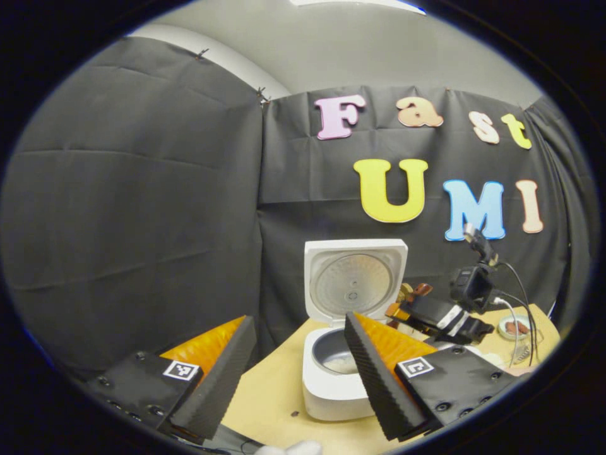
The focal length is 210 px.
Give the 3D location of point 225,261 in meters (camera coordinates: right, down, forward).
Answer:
(-0.351, 0.174, 0.857)

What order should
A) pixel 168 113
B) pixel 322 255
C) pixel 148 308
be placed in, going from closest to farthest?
1. pixel 322 255
2. pixel 148 308
3. pixel 168 113

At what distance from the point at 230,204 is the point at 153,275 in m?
0.512

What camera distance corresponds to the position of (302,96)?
107.3 cm

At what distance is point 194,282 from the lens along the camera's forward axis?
0.701 m

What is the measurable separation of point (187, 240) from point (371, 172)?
34.62 inches

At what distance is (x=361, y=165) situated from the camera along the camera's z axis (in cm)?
90.8

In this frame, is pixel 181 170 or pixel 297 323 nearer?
pixel 181 170

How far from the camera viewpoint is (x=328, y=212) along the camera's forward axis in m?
0.969

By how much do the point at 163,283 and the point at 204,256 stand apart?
22.7 centimetres

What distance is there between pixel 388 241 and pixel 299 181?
68.1 centimetres

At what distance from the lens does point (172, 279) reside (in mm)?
615

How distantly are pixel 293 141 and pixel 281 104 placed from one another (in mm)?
385

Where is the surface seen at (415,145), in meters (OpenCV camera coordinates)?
(0.565, -0.467, 0.815)

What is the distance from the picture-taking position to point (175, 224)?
0.651 metres

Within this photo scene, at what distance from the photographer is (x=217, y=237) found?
0.830 metres

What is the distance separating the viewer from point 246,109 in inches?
39.40

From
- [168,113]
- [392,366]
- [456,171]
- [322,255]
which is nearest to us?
[392,366]

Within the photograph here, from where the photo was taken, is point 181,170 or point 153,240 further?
point 181,170

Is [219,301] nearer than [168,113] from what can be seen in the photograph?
No

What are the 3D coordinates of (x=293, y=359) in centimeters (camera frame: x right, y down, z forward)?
(-2.4, 44.9, 48.1)

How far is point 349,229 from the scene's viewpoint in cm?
93.7

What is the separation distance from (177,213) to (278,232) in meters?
0.526
